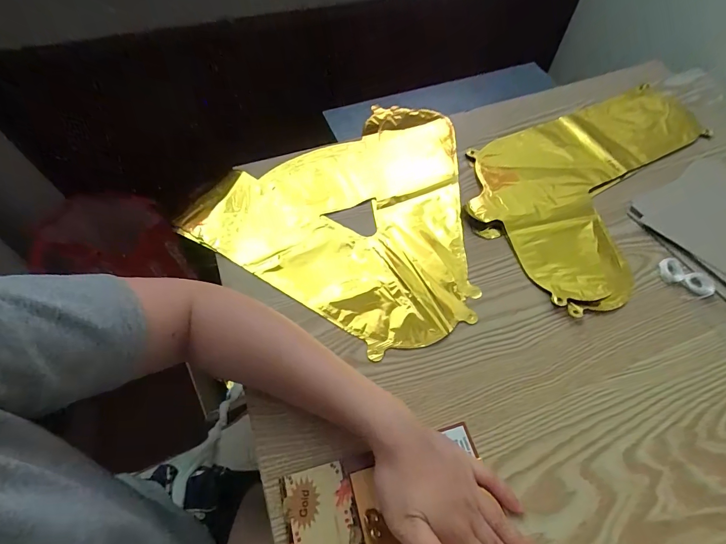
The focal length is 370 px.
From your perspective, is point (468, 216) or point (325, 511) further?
point (468, 216)

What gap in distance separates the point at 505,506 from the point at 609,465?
0.332 feet

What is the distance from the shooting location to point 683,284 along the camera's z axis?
40.1 centimetres

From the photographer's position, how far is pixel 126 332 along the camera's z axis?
9.95 inches

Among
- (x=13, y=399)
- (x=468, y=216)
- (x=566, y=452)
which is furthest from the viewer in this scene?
(x=468, y=216)

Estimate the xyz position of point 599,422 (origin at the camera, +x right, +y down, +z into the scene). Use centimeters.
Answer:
(21.1, 13.4, 32.6)

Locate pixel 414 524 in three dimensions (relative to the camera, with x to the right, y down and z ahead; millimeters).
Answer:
(33, 163, 235)

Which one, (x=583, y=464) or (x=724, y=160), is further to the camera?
(x=724, y=160)

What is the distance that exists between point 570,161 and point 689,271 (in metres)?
0.20

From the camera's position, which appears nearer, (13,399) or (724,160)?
(13,399)

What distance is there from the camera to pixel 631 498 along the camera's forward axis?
29.6 centimetres

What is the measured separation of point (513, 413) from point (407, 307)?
13.7cm

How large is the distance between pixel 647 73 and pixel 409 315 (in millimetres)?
619

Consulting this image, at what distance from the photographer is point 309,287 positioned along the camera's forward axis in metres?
0.39

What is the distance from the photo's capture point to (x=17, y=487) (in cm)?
18.3

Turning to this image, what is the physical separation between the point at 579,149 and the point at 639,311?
0.25 metres

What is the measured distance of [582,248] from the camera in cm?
42.1

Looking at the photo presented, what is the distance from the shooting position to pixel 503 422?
1.062 ft

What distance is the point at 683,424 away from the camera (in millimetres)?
326

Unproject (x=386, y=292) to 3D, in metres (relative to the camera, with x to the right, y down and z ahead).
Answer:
(0.024, 0.022, 0.388)

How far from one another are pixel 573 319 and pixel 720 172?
0.34m

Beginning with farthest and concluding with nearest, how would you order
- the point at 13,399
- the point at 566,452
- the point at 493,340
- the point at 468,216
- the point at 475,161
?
the point at 475,161 → the point at 468,216 → the point at 493,340 → the point at 566,452 → the point at 13,399

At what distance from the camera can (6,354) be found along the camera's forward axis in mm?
192
